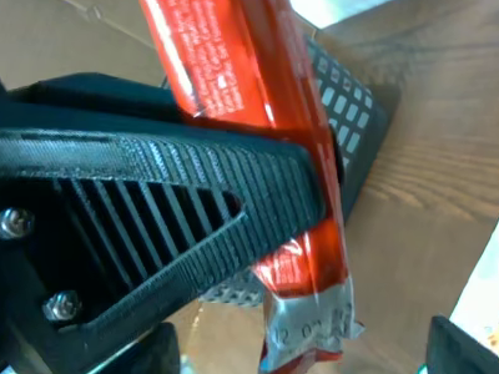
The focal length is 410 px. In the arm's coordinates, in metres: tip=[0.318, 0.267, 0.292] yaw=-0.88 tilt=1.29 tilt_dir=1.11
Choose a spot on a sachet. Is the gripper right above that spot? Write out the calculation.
Sachet: at (305, 322)
Spot straight below the gripper: (293, 354)
Offset right in the picture: about 0.006 m
Offset up in the picture: about 0.006 m
Picture right, in the arm's axes = (cos(yaw), sin(yaw)) = (cos(-0.88), sin(-0.88)) = (0.637, -0.771)
Picture up, in the arm's axes = (-sin(yaw), cos(yaw)) = (0.771, 0.637)
Move = offset right * picture right + offset up * picture up = 0.006 * (0.637, -0.771) + 0.006 * (0.771, 0.637) = (0.008, -0.001) m
New position = tip + move = (0.318, 0.267) + (0.008, -0.001) = (0.326, 0.266) m
Length of the move = sqrt(0.008^2 + (-0.001)^2) = 0.008 m
Lined up (within 0.02 m)? 0.008 < 0.02, so yes
